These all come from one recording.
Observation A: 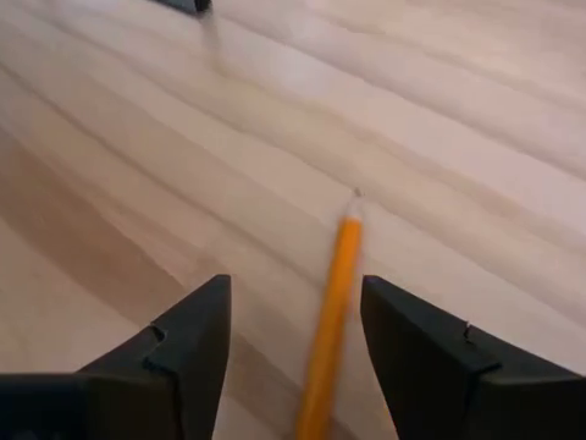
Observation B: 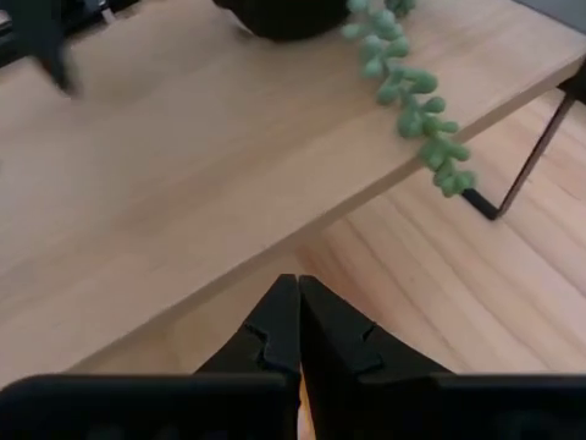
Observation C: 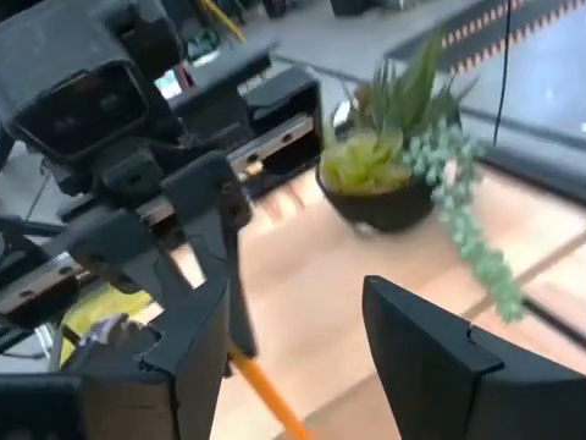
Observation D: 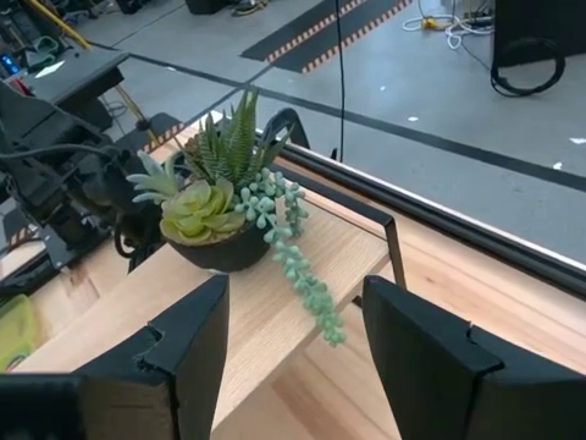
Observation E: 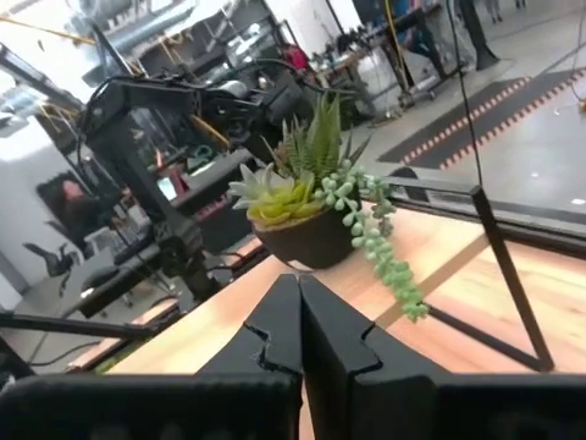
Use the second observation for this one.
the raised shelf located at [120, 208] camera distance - 0.175 m
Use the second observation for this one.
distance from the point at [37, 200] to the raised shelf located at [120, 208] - 0.047 m
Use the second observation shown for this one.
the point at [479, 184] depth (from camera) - 0.329 m
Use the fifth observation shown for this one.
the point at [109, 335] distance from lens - 0.728 m
